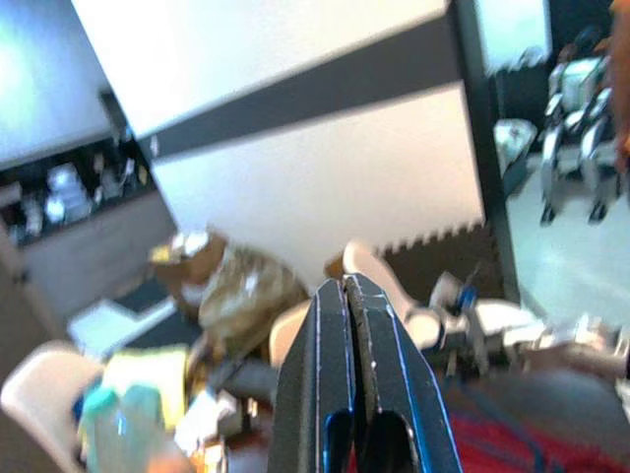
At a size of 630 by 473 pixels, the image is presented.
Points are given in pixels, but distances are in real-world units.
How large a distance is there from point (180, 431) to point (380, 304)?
806 millimetres

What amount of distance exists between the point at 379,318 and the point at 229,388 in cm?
77.5

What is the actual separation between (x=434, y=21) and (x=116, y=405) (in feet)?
3.160

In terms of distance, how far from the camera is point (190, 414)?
801 mm

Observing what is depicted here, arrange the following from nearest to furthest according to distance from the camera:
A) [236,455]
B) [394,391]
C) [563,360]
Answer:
1. [394,391]
2. [563,360]
3. [236,455]

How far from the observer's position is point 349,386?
2.77 inches

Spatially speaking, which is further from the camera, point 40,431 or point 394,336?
point 40,431

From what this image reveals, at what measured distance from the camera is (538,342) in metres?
0.479

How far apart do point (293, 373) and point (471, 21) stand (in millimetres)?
1060

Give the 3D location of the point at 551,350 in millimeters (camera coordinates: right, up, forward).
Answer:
(276, -138, 466)

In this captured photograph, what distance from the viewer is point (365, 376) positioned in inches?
2.84

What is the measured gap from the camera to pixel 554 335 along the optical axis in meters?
0.471

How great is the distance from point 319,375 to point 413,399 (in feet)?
0.055

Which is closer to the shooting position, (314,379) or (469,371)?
(314,379)

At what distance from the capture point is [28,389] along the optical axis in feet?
3.378

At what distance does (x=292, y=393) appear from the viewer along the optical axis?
2.83 inches

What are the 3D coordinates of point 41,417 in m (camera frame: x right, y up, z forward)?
(-0.701, -0.470, 1.011)

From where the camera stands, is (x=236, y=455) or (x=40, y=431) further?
(x=40, y=431)

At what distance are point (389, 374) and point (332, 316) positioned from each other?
1.9 cm

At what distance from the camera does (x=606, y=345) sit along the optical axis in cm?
43.6

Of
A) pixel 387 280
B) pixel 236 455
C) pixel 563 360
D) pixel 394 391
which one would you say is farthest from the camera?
pixel 387 280

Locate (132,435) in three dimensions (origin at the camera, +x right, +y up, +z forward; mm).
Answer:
(-190, -208, 408)

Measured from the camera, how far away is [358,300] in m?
0.091
